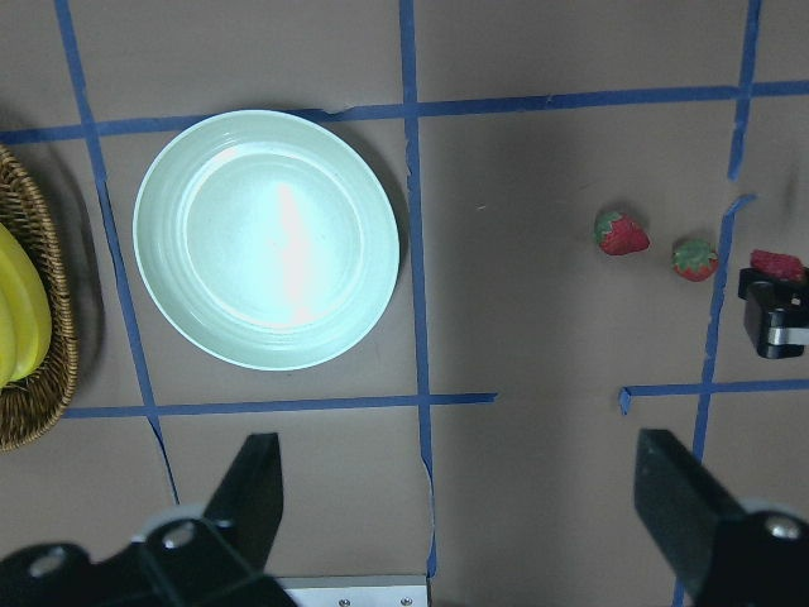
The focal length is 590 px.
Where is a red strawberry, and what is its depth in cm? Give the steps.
Position in the image: (620, 234)
Endpoints: (594, 233), (645, 233)
Size in the image = 645 - 594 = 51 px
True size ≈ 3.5 cm
Distance = focal length · true size / size in the image = 590 · 3.5 / 51 = 40.5 cm
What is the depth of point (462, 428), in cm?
51.5
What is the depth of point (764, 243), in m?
0.46
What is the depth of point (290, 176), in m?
0.44
